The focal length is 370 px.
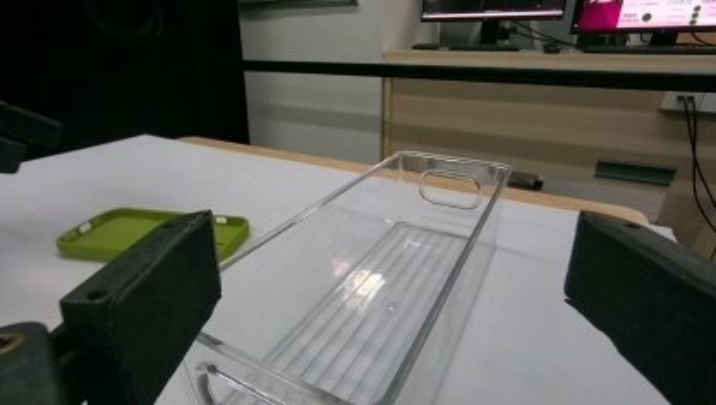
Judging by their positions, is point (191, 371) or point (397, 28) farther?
point (397, 28)

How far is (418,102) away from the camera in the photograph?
1.488m

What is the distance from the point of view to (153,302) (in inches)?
2.66

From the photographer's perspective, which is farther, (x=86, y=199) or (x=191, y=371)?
(x=86, y=199)

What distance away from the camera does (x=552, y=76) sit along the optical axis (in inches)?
37.64

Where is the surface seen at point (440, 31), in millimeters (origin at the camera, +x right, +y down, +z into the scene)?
(458, -951, 2059)

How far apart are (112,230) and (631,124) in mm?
1407

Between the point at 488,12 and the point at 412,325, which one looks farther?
the point at 488,12

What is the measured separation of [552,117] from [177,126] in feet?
4.798

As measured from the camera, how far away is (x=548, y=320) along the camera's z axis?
0.785 feet

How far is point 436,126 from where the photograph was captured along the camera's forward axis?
4.894 feet

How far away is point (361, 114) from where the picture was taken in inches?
63.18

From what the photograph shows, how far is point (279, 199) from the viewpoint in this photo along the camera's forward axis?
1.390 ft

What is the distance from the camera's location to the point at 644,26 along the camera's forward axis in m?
1.348

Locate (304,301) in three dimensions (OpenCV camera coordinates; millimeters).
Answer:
(-34, 63, 239)

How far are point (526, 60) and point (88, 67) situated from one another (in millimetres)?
1470

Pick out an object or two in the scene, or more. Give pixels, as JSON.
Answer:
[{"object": "green phone case", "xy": [143, 229]}, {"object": "clear plastic tray", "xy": [382, 287]}]

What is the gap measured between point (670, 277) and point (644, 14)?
1.755 metres
